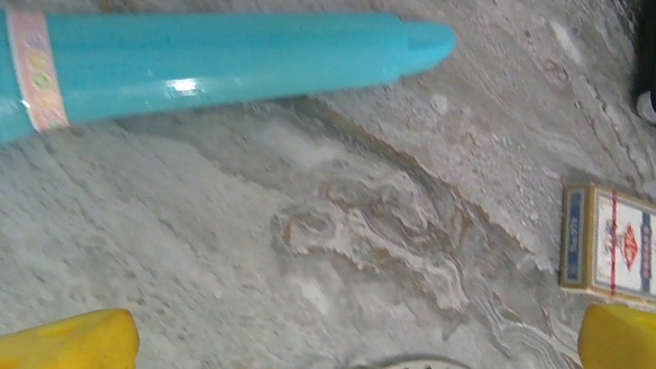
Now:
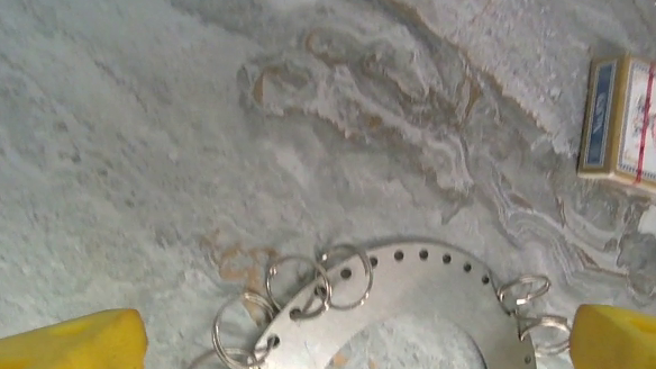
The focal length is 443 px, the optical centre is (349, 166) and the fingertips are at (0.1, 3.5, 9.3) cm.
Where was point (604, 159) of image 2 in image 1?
[581, 275]
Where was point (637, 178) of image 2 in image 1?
[612, 292]
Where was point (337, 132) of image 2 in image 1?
[352, 265]
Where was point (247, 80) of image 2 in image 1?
[278, 226]
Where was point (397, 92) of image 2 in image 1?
[400, 227]
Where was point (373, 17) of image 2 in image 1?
[379, 166]
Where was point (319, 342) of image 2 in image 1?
out of view
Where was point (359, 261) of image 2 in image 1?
out of view
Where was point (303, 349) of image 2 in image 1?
out of view
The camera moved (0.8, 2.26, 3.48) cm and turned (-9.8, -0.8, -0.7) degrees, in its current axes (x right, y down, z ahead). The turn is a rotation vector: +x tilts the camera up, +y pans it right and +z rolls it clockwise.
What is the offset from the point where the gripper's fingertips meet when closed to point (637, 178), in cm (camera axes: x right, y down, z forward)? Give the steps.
In image 1: (612, 292)
Lens distortion: small
With the camera's turn undone = (612, 292) rotated by (9.8, 0.8, 0.7) degrees = (610, 217)
Parallax in y = 217 - 178 = 39 px
Pixels from centre = 217 - 166 = 51 px
Depth = (focal length * move down - pixels from centre * move ahead) / parallax = (443 * 2.26 - 51 * 3.48) / 39 = (1001.18 - 177.48) / 39 = 823.7 / 39 = 21.1 cm
Right of the camera: about 13.9 cm
Down from the camera: about 0.6 cm
Offset = (right, down, depth) - fingertips = (13.9, 0.6, 21.1) - (0.1, 3.5, 9.3) = (13.8, -2.9, 11.8) cm
Between the fingers? no
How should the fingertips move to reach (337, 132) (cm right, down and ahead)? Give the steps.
In image 1: (352, 265)
Lens distortion: small
With the camera's turn undone = (352, 265) rotated by (9.8, 0.8, 0.7) degrees = (357, 188)
Parallax in y = 188 - 132 = 56 px
Pixels from centre = 188 - 166 = 22 px
Depth = (focal length * move down - pixels from centre * move ahead) / parallax = (443 * 2.26 - 22 * 3.48) / 56 = (1001.18 - 76.56) / 56 = 924.62 / 56 = 16.5 cm
Right of the camera = (x - centre x) * depth / focal length = (337 - 349) * 16.5 / 443 = -0.4 cm
Down from the camera = (y - centre y) * depth / focal length = (132 - 166) * 16.5 / 443 = -1.3 cm
Offset = (right, down, depth) - fingertips = (-0.4, -1.3, 16.5) - (0.1, 3.5, 9.3) = (-0.5, -4.8, 7.2) cm
Between the fingers? no
